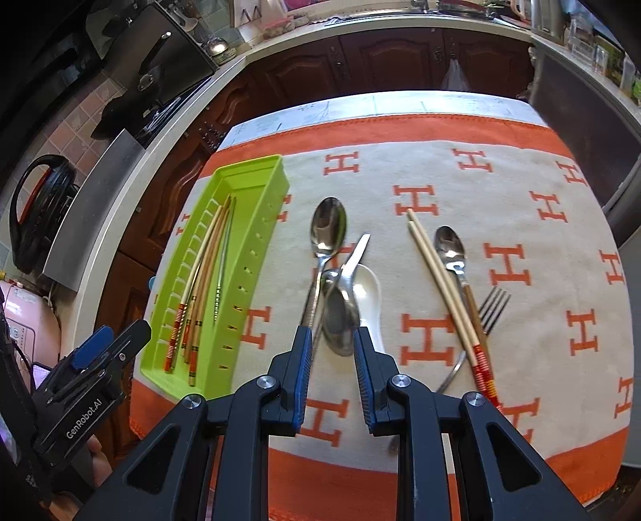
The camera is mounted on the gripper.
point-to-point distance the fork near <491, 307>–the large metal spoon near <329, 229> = 7 inches
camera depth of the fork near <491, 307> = 7 inches
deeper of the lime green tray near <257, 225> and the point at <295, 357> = the lime green tray near <257, 225>
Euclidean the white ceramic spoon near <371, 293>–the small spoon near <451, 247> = 3 inches
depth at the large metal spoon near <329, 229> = 10 inches
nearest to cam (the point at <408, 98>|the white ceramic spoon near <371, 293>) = the white ceramic spoon near <371, 293>
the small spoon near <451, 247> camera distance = 8 inches
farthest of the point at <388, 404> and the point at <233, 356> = the point at <233, 356>
